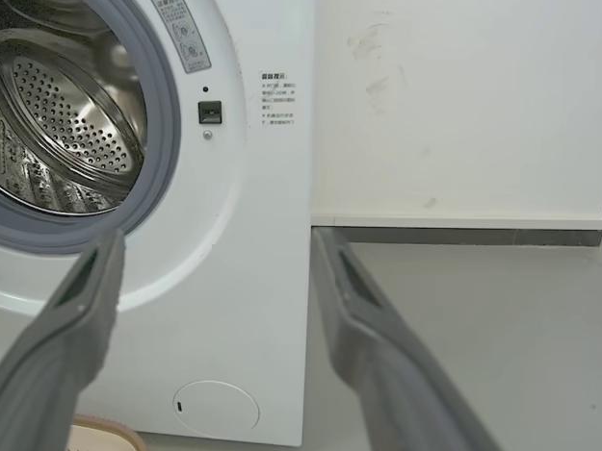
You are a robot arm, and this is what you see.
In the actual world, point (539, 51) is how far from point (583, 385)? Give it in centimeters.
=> 61.7
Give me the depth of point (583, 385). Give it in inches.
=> 33.0
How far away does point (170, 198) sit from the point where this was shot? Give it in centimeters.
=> 49.5
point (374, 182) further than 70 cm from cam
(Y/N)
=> Y
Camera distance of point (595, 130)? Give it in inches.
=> 42.9
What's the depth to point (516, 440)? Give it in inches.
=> 28.7
